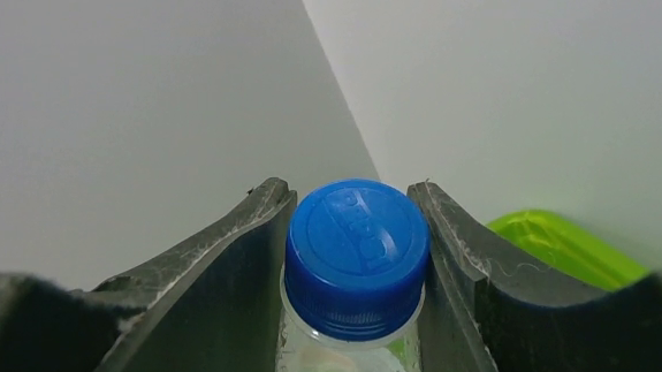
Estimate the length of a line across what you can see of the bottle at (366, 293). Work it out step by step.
Physical size ≈ 3.2 cm
Opposite edges: (280, 290), (422, 296)
Apparent size = √((422 − 280)² + (296 − 290)²) = 142 px
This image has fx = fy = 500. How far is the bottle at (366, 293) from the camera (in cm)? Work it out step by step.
Depth = focal length × physical size / apparent size = 500 × 3.2 / 142 = 11.3 cm
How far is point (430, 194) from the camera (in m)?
0.127
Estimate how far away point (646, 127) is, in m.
0.362
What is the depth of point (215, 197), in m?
0.533
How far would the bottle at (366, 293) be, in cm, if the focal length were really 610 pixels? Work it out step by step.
Depth = focal length × physical size / apparent size = 610 × 3.2 / 142 = 13.7 cm
